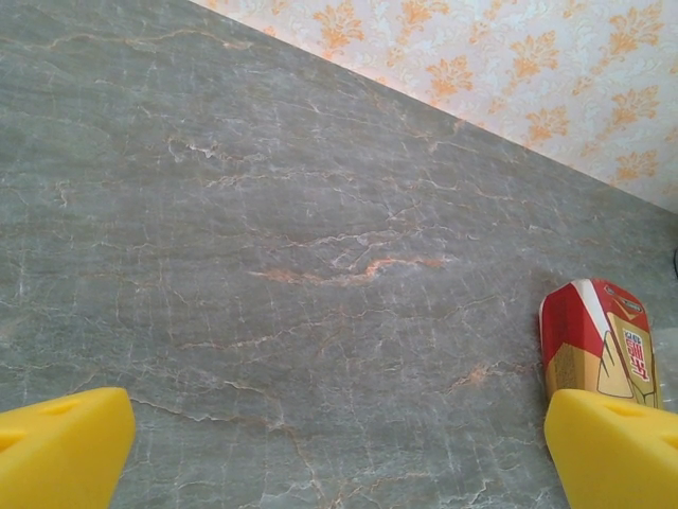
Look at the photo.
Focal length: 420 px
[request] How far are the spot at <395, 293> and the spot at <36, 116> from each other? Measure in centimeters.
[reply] about 29.7 cm
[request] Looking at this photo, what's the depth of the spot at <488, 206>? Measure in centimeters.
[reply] about 44.0 cm
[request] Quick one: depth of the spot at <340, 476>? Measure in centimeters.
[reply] about 23.8 cm
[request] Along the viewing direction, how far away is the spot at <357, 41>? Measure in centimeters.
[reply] about 47.7 cm
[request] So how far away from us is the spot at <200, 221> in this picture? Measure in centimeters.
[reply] about 30.1 cm
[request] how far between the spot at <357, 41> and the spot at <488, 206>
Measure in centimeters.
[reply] about 24.0 cm
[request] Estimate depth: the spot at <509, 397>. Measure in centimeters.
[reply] about 31.2 cm
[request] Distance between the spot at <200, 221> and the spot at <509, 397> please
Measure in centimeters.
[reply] about 26.4 cm
